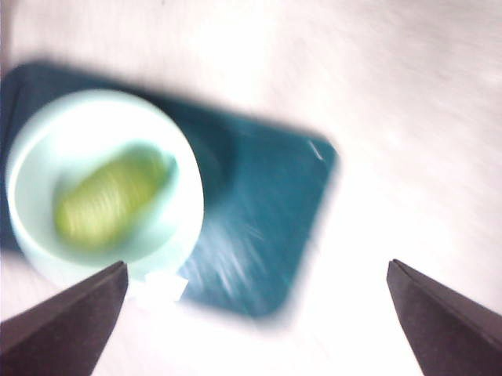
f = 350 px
(1) What's the grasp width for the avocado near 110,200? In inches, please. Answer in a sentence.
Solution: I'd put it at 1.8 inches.
(2) please estimate depth for the avocado near 110,200
In inches, please. Tell me briefly.
Solution: Looks like 9.0 inches.
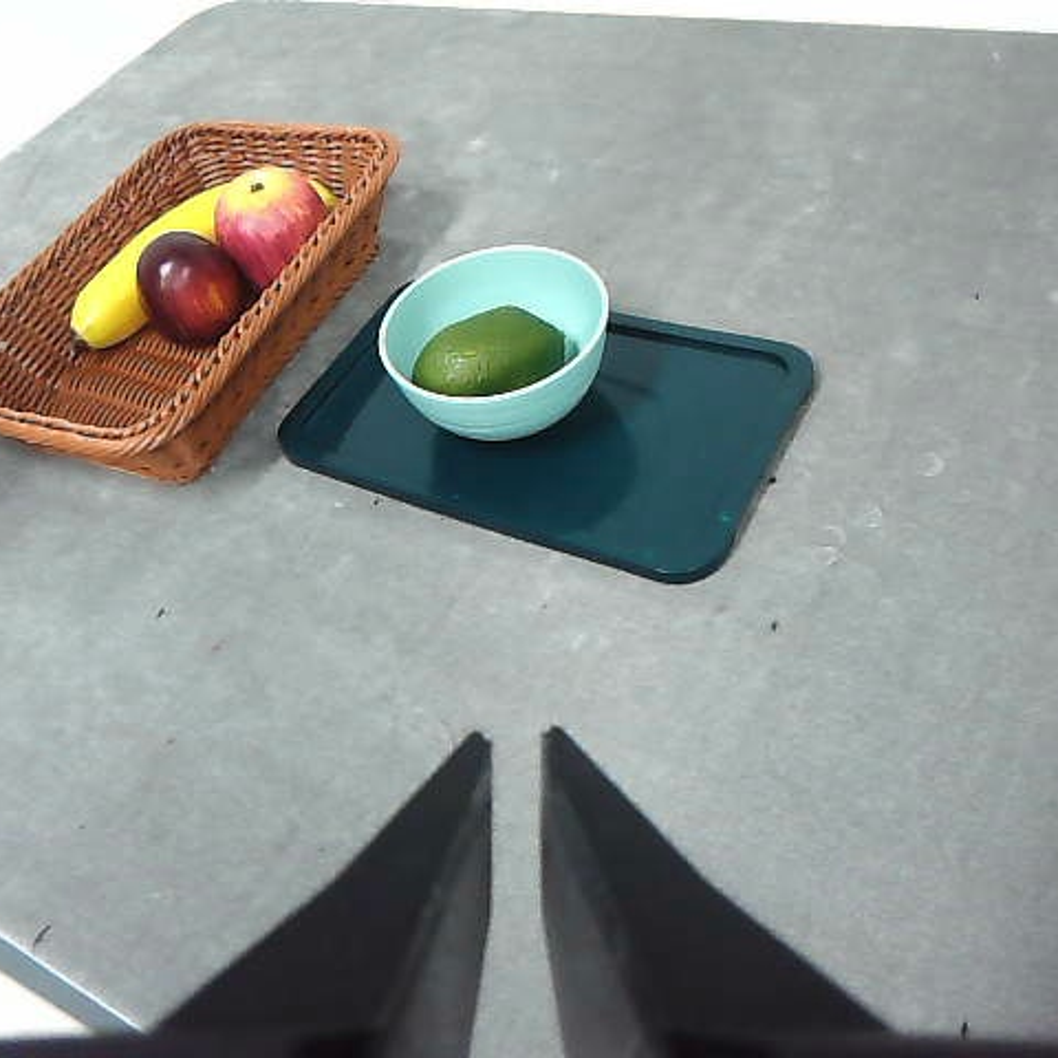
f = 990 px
(3) What's the grasp width for the teal bowl near 549,289? In inches, please. Answer in a sentence.
Solution: I'd put it at 4.6 inches.
(4) please estimate depth for the banana near 122,289
In inches, please. Tell me briefly.
Solution: Looks like 24.1 inches.
